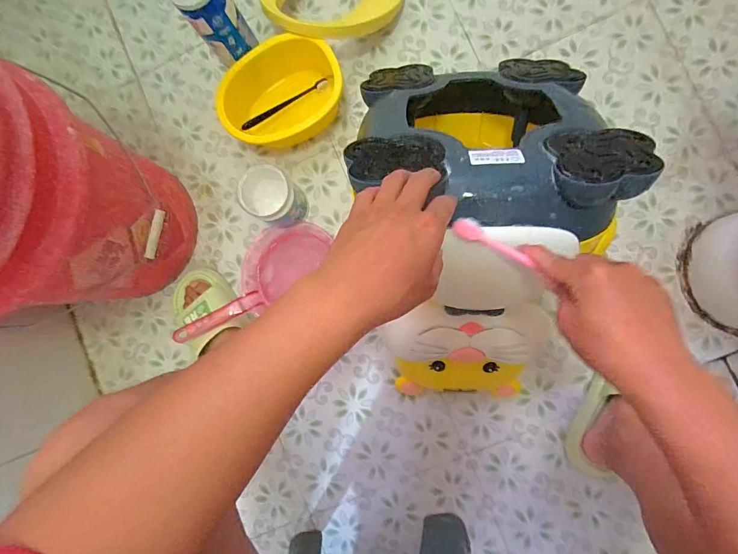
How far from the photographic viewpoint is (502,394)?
0.65m

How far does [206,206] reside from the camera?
0.72 meters

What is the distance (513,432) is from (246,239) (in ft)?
1.92

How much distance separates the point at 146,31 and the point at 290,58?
335 mm

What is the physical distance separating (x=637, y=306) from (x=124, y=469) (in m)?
0.31

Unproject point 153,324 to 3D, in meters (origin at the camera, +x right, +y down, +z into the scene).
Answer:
(-0.407, 0.090, 0.722)

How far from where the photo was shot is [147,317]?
0.72 metres

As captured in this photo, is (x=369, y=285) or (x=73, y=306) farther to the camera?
(x=73, y=306)

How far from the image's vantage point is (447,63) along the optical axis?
69.6 centimetres

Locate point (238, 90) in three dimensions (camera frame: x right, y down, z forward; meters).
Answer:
(-0.219, -0.313, 0.639)

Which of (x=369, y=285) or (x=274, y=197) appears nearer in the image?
(x=369, y=285)

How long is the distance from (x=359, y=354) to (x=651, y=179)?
0.49 meters

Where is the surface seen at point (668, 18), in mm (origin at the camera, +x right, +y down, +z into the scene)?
(520, -448, 663)

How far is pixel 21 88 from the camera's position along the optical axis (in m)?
0.40

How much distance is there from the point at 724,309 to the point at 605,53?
0.47 meters

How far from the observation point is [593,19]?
67.2cm

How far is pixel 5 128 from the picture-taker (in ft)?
1.20

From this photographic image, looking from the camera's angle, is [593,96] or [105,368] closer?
[593,96]

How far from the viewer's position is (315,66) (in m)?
0.69

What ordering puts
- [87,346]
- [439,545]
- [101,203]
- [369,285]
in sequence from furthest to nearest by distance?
[87,346] → [439,545] → [101,203] → [369,285]

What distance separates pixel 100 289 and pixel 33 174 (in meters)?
0.22

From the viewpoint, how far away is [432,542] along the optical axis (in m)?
0.65

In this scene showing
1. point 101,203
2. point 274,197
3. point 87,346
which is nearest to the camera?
point 101,203
